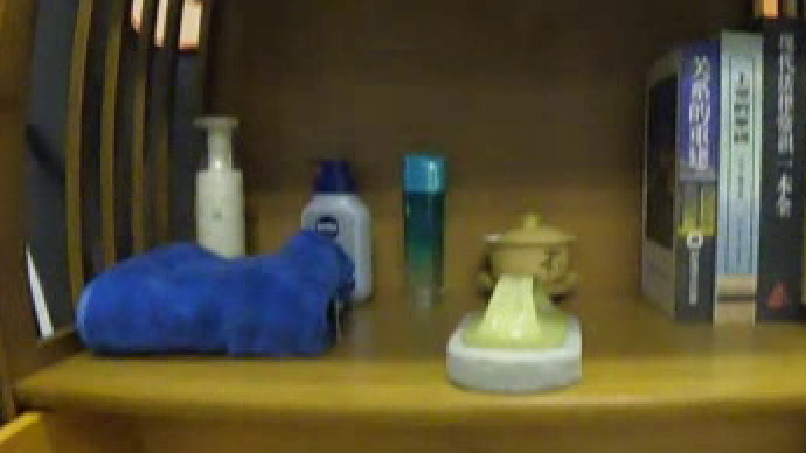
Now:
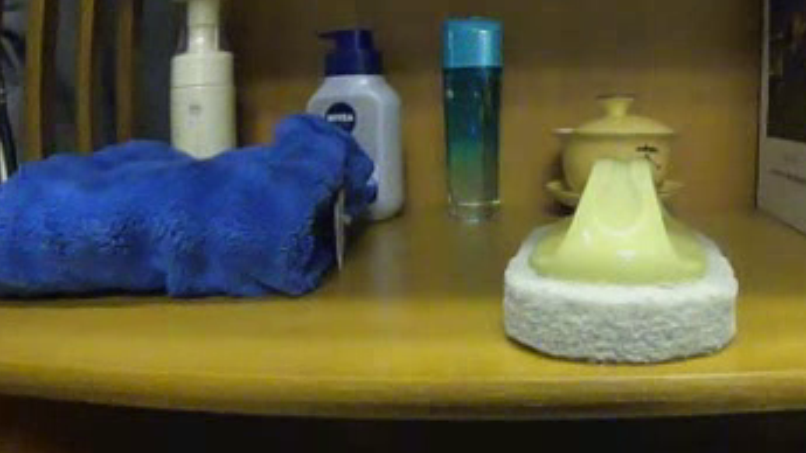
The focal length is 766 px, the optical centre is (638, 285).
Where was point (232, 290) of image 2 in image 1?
[272, 352]
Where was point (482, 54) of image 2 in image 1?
[430, 181]
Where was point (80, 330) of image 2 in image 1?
[173, 373]
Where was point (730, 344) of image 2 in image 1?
[577, 382]
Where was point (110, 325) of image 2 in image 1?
[194, 371]
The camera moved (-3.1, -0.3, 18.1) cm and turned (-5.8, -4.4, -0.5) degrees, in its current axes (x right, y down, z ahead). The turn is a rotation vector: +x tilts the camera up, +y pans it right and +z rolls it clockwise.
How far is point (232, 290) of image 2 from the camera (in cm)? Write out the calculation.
In image 1: (272, 352)
Lens distortion: too large to triangulate
Depth ≈ 28.9 cm
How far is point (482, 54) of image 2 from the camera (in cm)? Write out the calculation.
In image 1: (430, 181)
Lens distortion: too large to triangulate
Depth ≈ 46.0 cm
